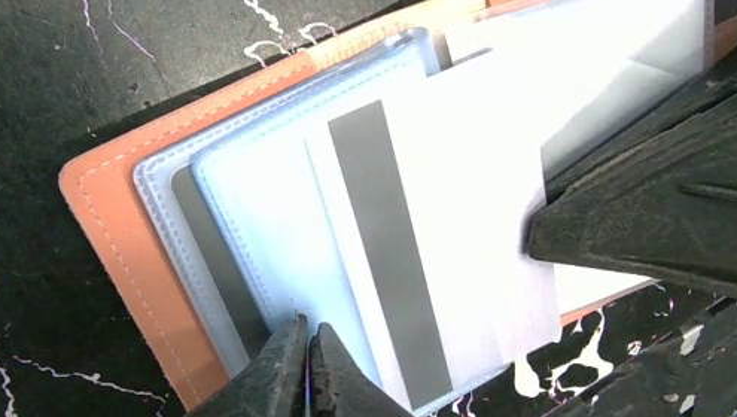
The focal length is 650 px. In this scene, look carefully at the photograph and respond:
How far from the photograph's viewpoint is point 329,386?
0.331 ft

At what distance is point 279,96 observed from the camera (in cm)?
13.9

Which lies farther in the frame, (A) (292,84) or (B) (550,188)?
(B) (550,188)

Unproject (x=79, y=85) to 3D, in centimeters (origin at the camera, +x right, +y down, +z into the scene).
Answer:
(-5.6, -2.4, 12.3)

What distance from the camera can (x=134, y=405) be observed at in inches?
5.81

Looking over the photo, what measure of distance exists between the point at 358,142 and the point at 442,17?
3.6cm

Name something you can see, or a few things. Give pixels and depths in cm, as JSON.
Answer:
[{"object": "white credit card", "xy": [468, 191], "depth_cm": 15.6}]

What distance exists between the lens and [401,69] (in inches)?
5.70

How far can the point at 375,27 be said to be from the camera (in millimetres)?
148

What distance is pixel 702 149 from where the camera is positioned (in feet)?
0.480

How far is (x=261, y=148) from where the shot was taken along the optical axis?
0.136 metres

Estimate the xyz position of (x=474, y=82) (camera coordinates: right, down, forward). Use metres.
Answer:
(0.023, -0.028, 0.150)

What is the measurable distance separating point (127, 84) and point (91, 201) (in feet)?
0.082

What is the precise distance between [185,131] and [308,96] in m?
0.027

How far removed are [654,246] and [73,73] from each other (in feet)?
0.440

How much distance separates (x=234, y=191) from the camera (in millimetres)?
136

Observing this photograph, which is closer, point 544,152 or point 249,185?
point 249,185

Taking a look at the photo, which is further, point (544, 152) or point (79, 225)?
point (544, 152)
